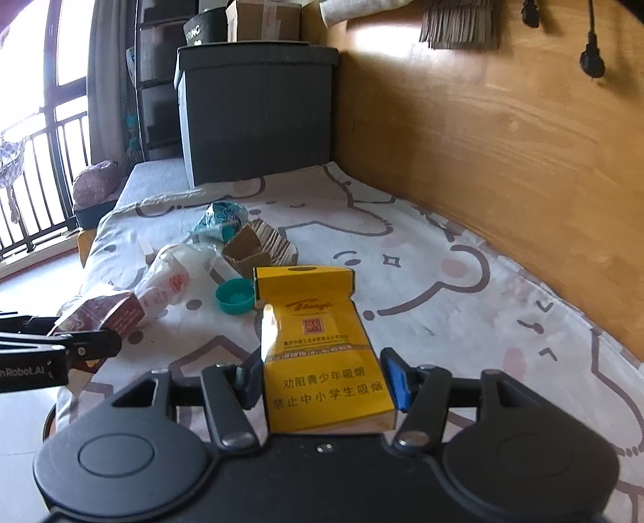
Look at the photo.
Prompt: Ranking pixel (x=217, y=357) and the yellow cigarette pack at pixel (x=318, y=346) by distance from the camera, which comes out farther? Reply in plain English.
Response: The farther one is pixel (x=217, y=357).

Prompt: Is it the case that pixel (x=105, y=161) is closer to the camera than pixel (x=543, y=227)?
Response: no

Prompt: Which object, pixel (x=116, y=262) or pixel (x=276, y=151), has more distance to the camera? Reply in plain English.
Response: That would be pixel (x=276, y=151).

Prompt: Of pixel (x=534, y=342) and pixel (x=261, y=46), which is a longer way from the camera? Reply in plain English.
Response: Pixel (x=261, y=46).

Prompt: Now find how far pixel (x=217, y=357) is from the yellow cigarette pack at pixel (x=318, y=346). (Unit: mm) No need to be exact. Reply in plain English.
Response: 186 mm or so.

